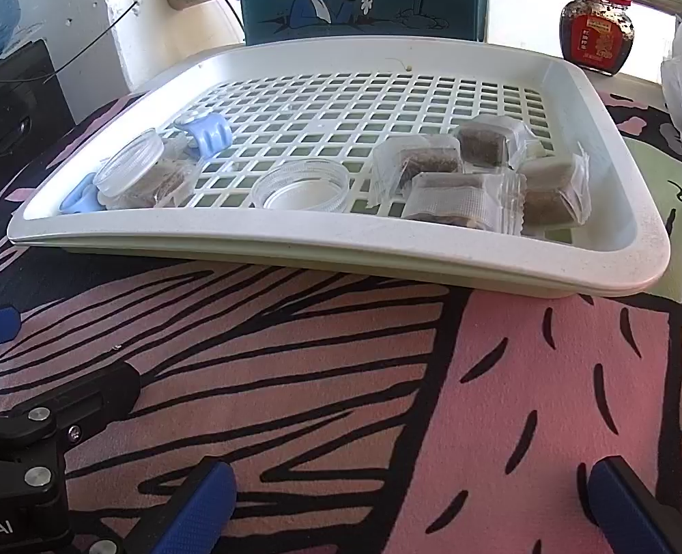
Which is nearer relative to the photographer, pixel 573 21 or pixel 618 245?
pixel 618 245

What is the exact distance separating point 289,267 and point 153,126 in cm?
20.4

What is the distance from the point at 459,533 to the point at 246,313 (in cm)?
10.6

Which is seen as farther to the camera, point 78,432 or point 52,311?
point 52,311

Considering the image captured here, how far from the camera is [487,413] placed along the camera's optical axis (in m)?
0.114

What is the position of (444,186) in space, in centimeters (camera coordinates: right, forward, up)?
(3.5, 14.1, 3.2)

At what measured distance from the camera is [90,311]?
0.565ft

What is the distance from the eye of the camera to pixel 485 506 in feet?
0.309

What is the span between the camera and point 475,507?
0.310ft

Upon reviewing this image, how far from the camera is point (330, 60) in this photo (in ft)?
1.024

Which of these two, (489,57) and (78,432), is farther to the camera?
(489,57)

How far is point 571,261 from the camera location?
10.7 cm

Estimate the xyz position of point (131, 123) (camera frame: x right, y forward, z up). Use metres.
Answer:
(-0.155, 0.266, 0.115)

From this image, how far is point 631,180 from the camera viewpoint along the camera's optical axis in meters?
0.136

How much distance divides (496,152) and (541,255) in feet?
0.274

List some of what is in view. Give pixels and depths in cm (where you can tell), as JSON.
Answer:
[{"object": "white slotted tray", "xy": [624, 272], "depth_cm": 10.3}, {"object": "clear round container", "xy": [131, 170]}, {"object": "clear round lid", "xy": [305, 183]}, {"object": "red-lidded jar", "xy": [595, 33], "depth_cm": 32.6}]

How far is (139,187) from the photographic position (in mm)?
183

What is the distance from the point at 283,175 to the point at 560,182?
0.384 feet
